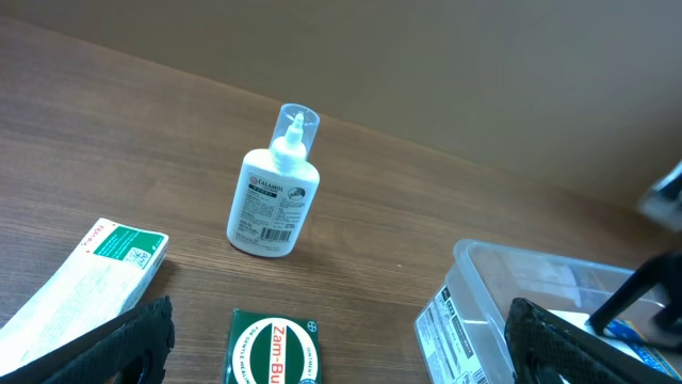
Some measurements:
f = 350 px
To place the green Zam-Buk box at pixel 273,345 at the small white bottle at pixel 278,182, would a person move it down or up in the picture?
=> up
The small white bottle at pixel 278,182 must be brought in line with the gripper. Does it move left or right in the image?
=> right
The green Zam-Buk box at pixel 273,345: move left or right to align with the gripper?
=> right
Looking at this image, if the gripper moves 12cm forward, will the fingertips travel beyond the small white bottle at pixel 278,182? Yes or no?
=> no
